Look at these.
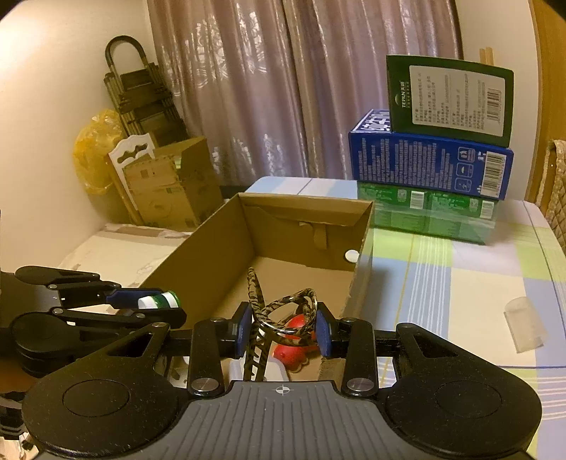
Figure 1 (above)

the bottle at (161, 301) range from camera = 0.204 m
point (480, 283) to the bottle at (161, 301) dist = 0.434 m
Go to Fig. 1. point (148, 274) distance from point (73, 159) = 0.945 m
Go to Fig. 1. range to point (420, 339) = 0.077 m
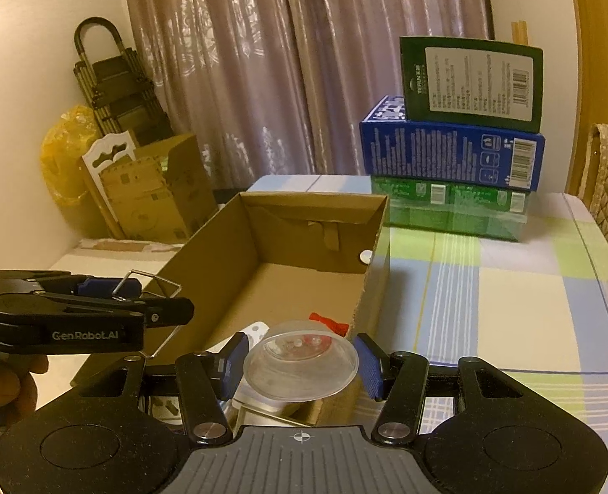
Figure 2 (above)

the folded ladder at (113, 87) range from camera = 1.403 m
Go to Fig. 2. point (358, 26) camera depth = 1.157 m
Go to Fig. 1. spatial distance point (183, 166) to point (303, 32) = 0.908 m
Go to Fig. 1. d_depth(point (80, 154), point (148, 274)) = 0.154 m
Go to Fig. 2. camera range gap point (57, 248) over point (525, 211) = 0.883 m
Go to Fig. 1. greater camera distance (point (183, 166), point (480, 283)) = point (183, 166)
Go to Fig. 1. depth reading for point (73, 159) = 1.135 m
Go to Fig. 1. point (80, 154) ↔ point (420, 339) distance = 1.662 m
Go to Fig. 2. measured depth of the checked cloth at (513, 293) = 0.363 m
